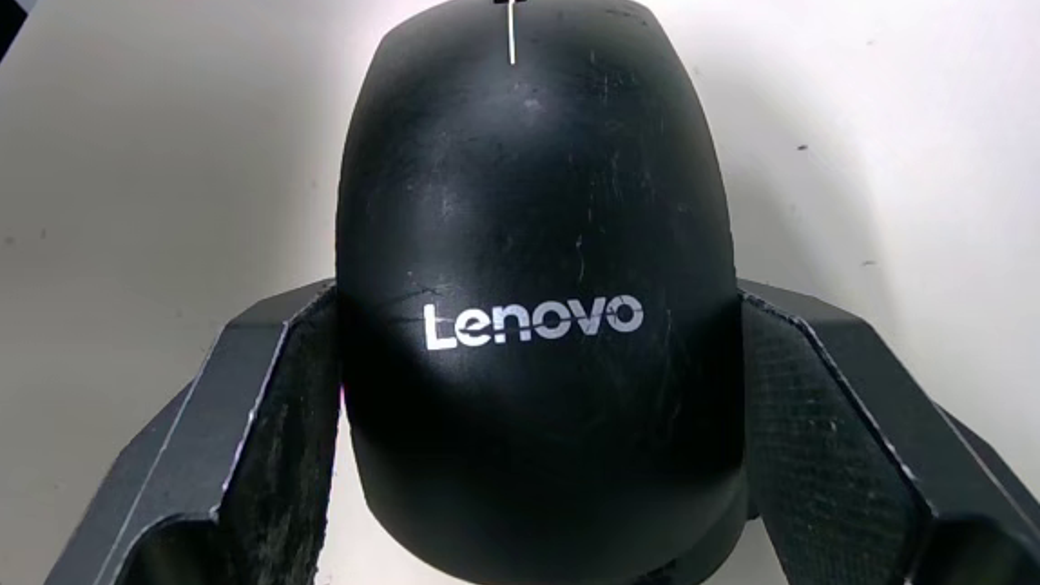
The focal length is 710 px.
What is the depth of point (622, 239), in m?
0.087
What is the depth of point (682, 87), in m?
0.109
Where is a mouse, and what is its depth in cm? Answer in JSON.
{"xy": [539, 287], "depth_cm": 8.4}
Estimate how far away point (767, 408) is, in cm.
8.1
